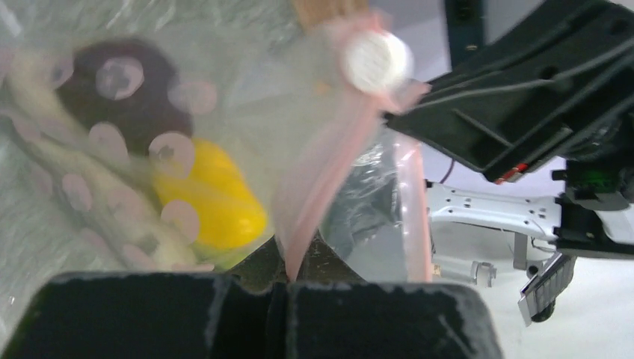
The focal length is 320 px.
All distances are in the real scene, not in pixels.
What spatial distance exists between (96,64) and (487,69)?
31.0cm

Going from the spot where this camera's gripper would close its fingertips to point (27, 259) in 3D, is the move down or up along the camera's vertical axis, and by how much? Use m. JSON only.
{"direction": "down", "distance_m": 0.046}

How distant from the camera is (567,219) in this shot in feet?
1.548

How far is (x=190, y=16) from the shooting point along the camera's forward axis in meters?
0.361

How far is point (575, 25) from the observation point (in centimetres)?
16.2

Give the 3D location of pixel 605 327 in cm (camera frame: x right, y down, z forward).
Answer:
(100.7, 50.8, 111.1)

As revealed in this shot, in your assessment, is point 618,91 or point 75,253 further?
point 75,253

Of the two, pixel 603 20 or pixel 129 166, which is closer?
pixel 603 20

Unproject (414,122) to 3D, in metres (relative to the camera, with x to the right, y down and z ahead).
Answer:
(0.050, -0.030, 0.165)

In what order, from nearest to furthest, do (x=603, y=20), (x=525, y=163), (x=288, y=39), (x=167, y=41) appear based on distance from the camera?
(x=603, y=20), (x=525, y=163), (x=167, y=41), (x=288, y=39)

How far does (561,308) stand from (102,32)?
59.92 inches

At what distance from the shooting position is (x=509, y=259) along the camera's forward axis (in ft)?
3.015

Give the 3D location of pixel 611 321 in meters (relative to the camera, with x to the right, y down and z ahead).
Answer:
(1.004, 0.476, 1.086)

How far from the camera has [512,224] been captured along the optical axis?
497 millimetres

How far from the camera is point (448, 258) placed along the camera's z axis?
984 millimetres

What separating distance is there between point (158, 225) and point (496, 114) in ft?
0.794

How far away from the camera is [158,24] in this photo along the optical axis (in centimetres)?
33.2

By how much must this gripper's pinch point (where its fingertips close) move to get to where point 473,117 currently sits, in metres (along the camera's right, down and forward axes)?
(0.091, -0.052, 0.024)

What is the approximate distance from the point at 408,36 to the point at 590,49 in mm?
602

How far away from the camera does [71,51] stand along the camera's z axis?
272 millimetres

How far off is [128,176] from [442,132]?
233mm

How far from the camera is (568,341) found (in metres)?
1.243

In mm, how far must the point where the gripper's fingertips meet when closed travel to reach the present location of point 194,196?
130

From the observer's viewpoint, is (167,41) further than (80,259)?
Yes

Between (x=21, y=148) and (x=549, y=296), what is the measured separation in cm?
103.8

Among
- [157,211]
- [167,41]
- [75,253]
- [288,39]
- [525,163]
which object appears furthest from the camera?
[288,39]

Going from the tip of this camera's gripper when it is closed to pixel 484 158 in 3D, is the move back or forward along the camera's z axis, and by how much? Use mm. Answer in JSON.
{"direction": "forward", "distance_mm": 45}
